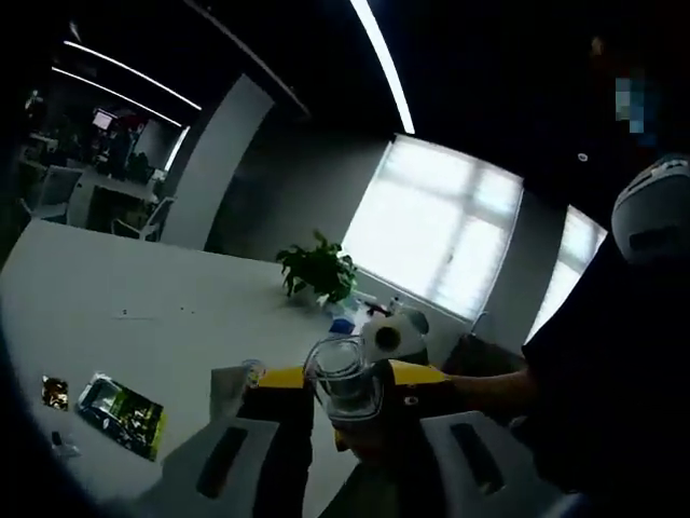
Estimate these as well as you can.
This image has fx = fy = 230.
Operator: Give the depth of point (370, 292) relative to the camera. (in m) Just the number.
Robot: 2.54
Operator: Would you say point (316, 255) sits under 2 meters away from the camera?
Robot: Yep.
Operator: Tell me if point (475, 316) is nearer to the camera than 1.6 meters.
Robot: Nope.
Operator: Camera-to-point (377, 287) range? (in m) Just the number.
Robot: 2.51
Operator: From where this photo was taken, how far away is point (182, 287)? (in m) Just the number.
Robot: 0.64
